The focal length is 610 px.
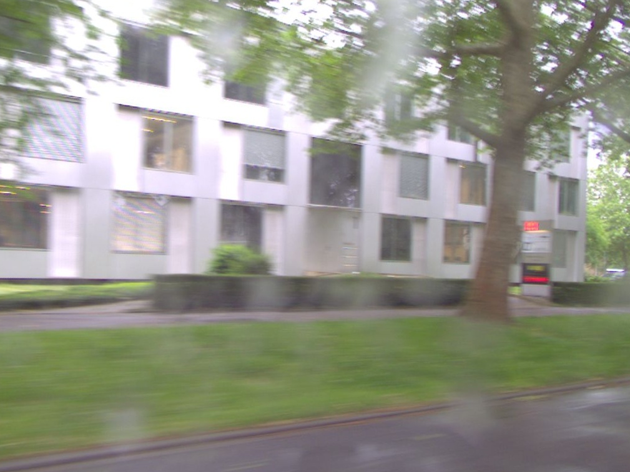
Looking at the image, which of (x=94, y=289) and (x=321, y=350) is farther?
(x=94, y=289)

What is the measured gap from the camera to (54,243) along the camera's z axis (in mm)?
22818

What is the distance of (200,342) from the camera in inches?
351

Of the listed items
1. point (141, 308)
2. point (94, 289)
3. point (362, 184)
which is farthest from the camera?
point (362, 184)

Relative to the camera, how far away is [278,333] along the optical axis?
399 inches

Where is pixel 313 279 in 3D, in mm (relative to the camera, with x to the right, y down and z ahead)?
(-62, 1203, 18015)

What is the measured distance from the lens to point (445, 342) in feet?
34.5

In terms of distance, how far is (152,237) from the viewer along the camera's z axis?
2552cm

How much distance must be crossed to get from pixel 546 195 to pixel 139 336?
3965 centimetres

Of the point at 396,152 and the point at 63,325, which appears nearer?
the point at 63,325

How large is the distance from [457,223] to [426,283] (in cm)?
2108

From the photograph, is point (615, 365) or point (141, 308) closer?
point (615, 365)

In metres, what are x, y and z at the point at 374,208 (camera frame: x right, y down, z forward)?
(3.02, -1.36, 33.56)

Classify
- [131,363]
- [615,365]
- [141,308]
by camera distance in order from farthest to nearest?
[141,308]
[615,365]
[131,363]

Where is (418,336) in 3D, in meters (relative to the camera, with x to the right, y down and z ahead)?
(1.72, 1.64, 10.71)

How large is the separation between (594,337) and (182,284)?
9.00 meters

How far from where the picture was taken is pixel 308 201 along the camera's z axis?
30.8m

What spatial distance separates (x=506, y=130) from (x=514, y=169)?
0.88 m

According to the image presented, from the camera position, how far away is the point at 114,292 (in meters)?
15.7

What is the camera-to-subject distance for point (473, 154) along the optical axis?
3895cm

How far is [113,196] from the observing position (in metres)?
24.5

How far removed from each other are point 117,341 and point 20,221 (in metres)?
15.9

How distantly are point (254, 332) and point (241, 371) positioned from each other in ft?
8.28
